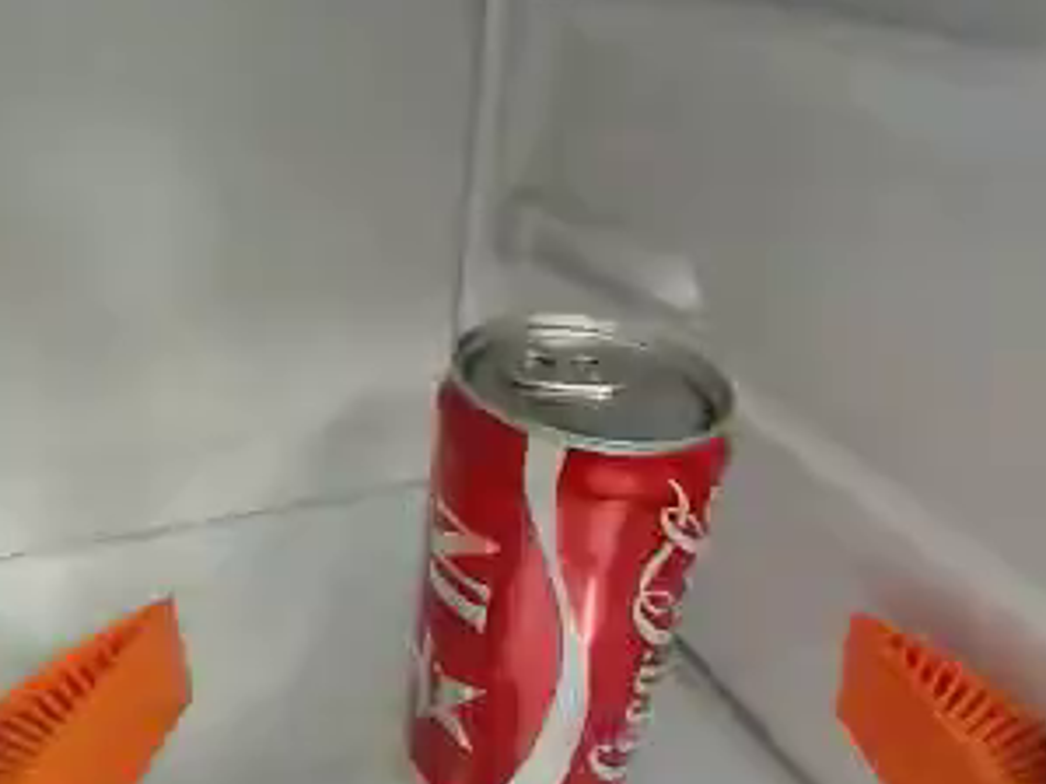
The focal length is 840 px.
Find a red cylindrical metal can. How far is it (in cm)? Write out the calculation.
Pixel: (568, 593)
Endpoints: (424, 552), (684, 589)
Size in pixels = sqrt((684 - 424)^2 + (589 - 552)^2) = 263 px
True size ≈ 5.0 cm
Distance = focal length * true size / size in pixels = 840 * 5.0 / 263 = 16.0 cm
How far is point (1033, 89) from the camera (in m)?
0.136
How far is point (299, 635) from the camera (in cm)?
31.2
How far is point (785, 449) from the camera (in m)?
0.194
